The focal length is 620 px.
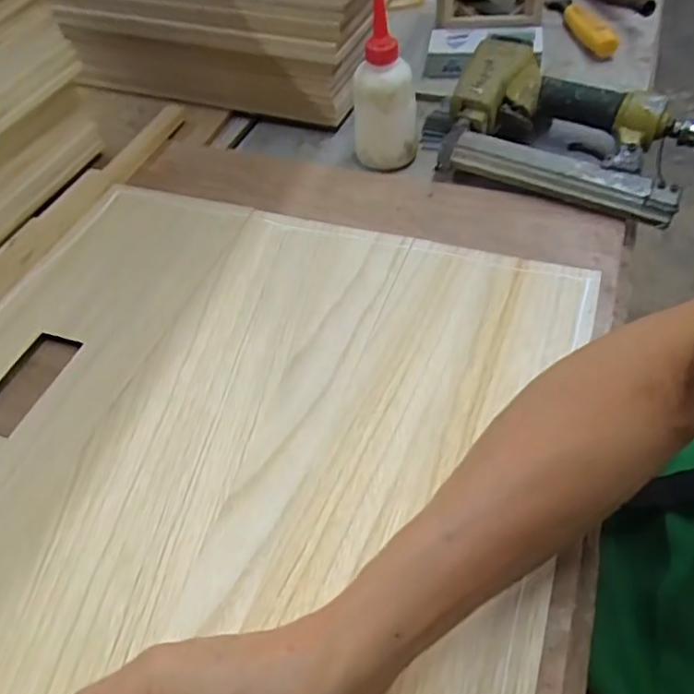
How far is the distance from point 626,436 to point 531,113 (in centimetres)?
41.9

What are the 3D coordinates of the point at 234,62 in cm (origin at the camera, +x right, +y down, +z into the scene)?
(-12.0, -30.4, 65.7)

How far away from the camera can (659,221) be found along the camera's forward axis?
517 millimetres

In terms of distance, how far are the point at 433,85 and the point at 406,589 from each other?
0.607m

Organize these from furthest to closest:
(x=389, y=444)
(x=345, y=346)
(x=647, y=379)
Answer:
(x=345, y=346) → (x=389, y=444) → (x=647, y=379)

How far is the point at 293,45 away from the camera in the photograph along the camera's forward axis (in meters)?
0.612

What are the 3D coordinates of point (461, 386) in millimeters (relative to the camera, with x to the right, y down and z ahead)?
(79, 27, 427)

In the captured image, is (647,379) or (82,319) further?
(82,319)

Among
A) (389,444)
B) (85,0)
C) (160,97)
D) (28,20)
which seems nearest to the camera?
(389,444)

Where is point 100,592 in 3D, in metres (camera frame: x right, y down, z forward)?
(-0.139, 0.138, 0.353)

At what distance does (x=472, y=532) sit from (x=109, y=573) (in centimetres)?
21.6

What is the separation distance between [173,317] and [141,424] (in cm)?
10.5

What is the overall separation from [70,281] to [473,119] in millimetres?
392

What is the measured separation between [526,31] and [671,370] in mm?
570

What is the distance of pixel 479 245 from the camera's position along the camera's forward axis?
0.524 meters

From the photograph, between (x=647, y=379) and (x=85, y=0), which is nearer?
(x=647, y=379)

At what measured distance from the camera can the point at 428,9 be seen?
827 millimetres

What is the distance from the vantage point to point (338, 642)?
24.6 centimetres

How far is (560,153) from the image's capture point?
22.25 inches

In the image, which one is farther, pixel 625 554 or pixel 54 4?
pixel 54 4

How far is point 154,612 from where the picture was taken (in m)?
0.344

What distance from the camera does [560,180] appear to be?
21.54 inches

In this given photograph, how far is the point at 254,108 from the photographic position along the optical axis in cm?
70.4
